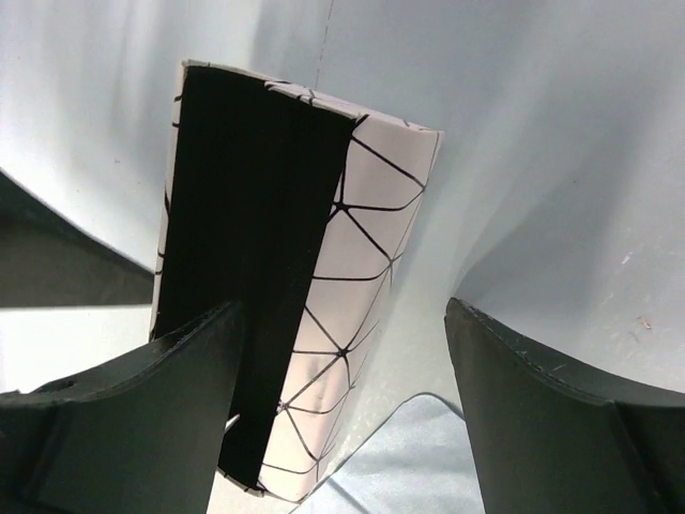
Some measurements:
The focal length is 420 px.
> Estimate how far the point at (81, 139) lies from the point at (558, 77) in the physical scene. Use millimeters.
214
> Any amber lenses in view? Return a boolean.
false
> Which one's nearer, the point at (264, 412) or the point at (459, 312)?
point at (459, 312)
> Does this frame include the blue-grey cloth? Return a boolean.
true
